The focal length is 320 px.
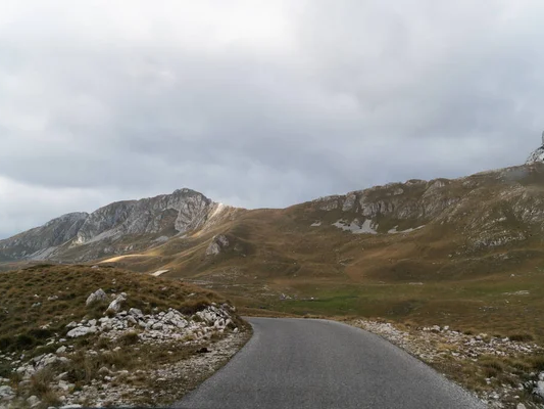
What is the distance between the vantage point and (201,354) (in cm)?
1562

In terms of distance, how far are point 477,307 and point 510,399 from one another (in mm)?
63848

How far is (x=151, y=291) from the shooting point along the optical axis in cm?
2727

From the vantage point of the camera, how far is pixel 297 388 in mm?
10107

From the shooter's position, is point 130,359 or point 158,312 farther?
point 158,312

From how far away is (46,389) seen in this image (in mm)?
9704

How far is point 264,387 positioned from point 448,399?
542cm

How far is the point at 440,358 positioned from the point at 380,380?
5.80 metres

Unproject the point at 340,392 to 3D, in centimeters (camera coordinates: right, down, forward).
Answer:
(207, 564, 969)

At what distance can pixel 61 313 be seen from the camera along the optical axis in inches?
825

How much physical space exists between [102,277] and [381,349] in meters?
24.3

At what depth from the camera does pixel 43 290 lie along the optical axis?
25.5 metres

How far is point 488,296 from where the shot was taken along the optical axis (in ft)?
248

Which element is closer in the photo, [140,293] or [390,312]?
[140,293]

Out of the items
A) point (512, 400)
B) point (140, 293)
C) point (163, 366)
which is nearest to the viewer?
point (512, 400)

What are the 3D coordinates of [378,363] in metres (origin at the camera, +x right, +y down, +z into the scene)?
(4.43, 6.61, 13.36)

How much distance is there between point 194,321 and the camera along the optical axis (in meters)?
22.9

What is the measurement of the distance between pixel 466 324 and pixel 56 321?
49.3 meters

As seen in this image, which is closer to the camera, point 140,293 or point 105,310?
point 105,310

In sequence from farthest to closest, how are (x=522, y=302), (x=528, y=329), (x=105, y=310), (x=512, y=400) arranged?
1. (x=522, y=302)
2. (x=528, y=329)
3. (x=105, y=310)
4. (x=512, y=400)

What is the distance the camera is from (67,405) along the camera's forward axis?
856 centimetres

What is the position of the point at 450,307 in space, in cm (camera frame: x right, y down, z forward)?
(3614, 2076, 6435)

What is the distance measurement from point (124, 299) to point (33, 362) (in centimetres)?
809
